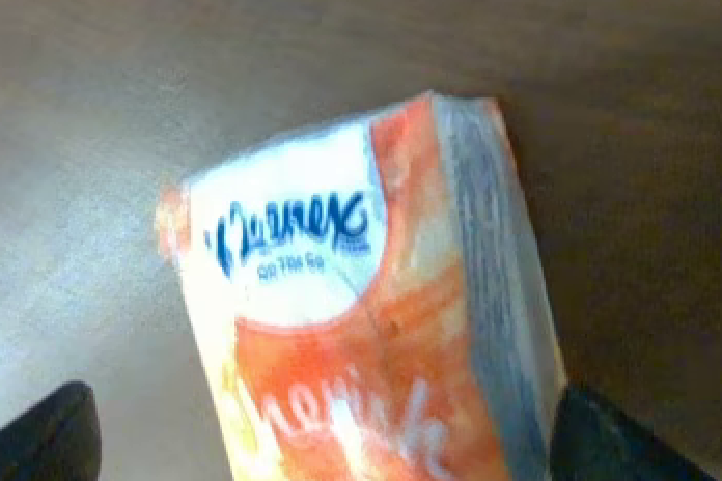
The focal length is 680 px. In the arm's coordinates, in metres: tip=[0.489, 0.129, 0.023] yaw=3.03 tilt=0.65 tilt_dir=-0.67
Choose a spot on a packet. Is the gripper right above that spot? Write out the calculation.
Packet: at (347, 241)
Spot straight below the gripper: (314, 421)
Offset right in the picture ≈ 0.007 m
Offset up in the picture ≈ 0.027 m
Picture right, in the arm's axes = (cos(yaw), sin(yaw)) = (cos(3.03), sin(3.03)) = (-0.994, 0.111)
Picture up, in the arm's axes = (-sin(yaw), cos(yaw)) = (-0.111, -0.994)
Move = offset right × picture right + offset up × picture up = 0.007 × (-0.994, 0.111) + 0.027 × (-0.111, -0.994) = (-0.010, -0.026) m
Target = tip + move = (0.489, 0.129) + (-0.010, -0.026) = (0.479, 0.103) m
Distance to move = √((-0.010)² + (-0.026)²) = 0.028 m
Lined up (within 0.02 m)? 0.028 ≥ 0.02, so no
